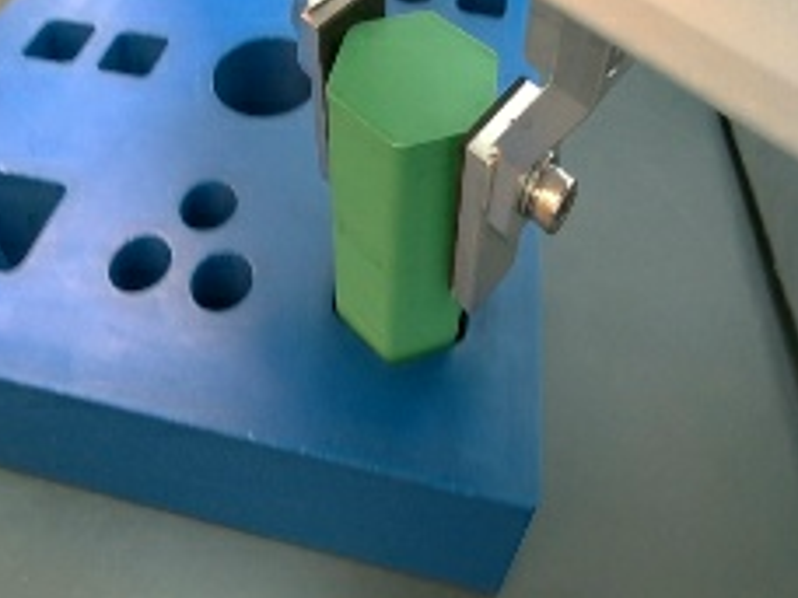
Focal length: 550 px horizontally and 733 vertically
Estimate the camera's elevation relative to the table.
The camera is 17.0 centimeters above the table.
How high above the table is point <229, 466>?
Relative to the table, the height of point <229, 466> is 3.5 centimeters.
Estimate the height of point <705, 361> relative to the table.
Measured up from the table, point <705, 361> is at 0.0 centimeters.
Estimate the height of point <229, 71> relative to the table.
Relative to the table, the height of point <229, 71> is 4.4 centimeters.
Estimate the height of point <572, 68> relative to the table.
Point <572, 68> is 11.7 centimeters above the table.
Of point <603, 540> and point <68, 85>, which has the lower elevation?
Of point <603, 540> and point <68, 85>, point <603, 540> is lower.
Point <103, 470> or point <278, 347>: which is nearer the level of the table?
The one that's lower is point <103, 470>.
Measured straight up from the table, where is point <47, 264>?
Point <47, 264> is 4.9 centimeters above the table.
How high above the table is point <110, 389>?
Point <110, 389> is 4.9 centimeters above the table.
